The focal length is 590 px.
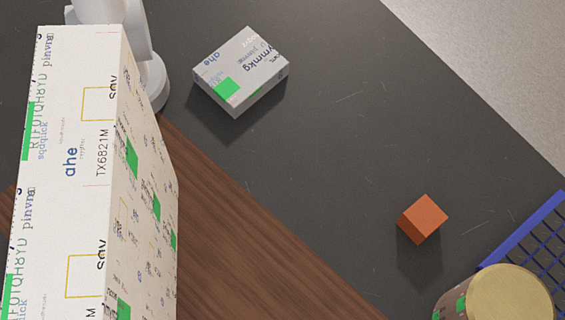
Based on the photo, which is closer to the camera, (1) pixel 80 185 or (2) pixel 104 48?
(1) pixel 80 185

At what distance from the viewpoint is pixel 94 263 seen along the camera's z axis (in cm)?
30.9

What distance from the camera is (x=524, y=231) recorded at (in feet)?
1.981

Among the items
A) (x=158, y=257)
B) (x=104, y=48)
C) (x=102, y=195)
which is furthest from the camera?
(x=158, y=257)

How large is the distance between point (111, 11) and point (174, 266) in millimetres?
244

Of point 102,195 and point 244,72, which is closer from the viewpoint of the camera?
point 102,195

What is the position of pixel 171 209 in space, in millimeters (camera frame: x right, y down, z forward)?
(-106, 47, 566)

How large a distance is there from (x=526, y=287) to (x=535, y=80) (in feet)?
3.556

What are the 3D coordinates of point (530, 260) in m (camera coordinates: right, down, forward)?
(0.247, 0.100, 0.589)

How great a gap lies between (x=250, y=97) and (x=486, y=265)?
30.0 cm

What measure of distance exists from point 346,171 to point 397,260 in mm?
109

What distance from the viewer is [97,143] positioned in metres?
0.336

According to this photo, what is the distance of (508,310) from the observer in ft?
1.562

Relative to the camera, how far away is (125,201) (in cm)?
36.2

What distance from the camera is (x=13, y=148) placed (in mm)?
634

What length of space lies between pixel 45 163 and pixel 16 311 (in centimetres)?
8.1

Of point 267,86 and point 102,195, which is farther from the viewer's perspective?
point 267,86

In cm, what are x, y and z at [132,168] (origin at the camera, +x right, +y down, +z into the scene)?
(-9.8, 0.5, 38.8)

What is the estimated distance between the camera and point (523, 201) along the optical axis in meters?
0.632

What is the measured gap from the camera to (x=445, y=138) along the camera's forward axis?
658 mm

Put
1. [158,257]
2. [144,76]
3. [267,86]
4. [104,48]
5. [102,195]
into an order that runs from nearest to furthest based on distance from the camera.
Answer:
[102,195] < [104,48] < [158,257] < [144,76] < [267,86]

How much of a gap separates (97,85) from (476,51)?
1.283 meters

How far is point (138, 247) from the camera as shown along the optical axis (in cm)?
39.9
